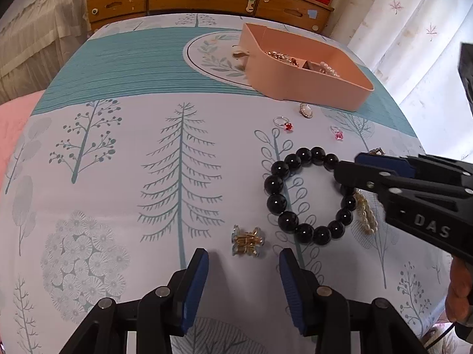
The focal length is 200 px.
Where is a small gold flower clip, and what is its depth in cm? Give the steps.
Position in the image: (247, 244)
Edge pixels: (231, 239), (263, 242)
Apparent span = √((263 − 231)² + (242 − 239)²) = 32 px
Physical span ≈ 2.3 cm
Distance = focal length × physical span / apparent span = 200 × 2.3 / 32 = 14.4 cm
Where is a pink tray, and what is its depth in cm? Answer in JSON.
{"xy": [302, 85], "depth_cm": 19.1}
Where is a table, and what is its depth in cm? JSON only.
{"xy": [118, 188], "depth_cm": 13.5}
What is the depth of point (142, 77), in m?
0.186
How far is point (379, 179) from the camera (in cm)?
12.5
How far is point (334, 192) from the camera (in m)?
0.174
